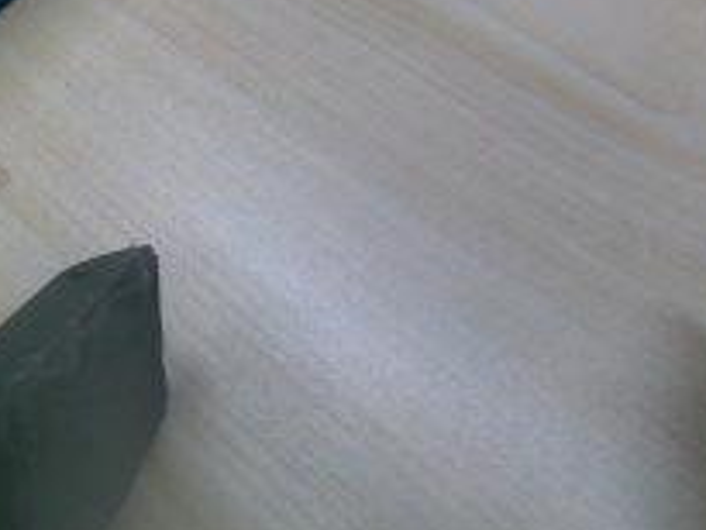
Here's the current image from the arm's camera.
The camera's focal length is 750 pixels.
real distance the spot at pixel column 311, row 153 to the spot at pixel column 666, row 397 = 66 millimeters
sensor-to-spot at pixel column 311, row 153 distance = 125 millimeters
depth of the spot at pixel column 666, row 397 = 103 millimeters
